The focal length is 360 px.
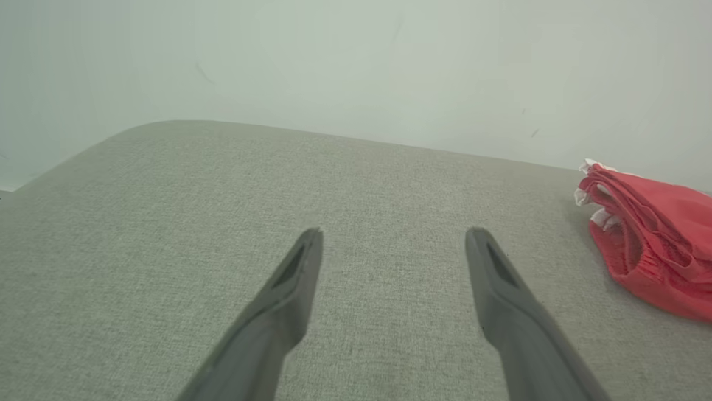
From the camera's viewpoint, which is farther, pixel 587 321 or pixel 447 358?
pixel 587 321

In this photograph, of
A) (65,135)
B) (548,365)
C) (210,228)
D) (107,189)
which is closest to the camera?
(548,365)

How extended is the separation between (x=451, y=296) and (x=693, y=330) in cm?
17.6

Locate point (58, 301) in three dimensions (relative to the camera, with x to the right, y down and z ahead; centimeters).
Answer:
(-17.8, 6.1, 21.9)

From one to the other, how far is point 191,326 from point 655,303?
310 mm

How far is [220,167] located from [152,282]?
160 millimetres

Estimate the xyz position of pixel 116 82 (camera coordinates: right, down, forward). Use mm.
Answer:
(-418, -206, 669)

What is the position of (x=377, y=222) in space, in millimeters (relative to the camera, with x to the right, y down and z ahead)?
(19, 19, 296)

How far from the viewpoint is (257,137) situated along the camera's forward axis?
1.504 feet

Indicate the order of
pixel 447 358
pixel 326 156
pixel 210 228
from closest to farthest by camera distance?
pixel 447 358, pixel 210 228, pixel 326 156

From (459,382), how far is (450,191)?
0.207 metres

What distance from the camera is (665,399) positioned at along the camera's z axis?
17.9cm

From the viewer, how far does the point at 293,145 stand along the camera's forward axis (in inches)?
17.18

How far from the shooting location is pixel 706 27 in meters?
0.518

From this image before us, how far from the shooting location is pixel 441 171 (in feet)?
1.314

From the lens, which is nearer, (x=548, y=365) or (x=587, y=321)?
(x=548, y=365)

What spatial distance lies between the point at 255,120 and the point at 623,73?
25.25 inches

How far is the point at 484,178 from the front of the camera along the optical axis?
0.393 meters

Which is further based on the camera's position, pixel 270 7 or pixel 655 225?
pixel 270 7

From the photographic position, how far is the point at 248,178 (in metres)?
0.352

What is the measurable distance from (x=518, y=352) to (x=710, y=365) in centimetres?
24.7

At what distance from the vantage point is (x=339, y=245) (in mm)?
269

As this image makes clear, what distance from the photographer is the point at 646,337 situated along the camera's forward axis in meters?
0.211
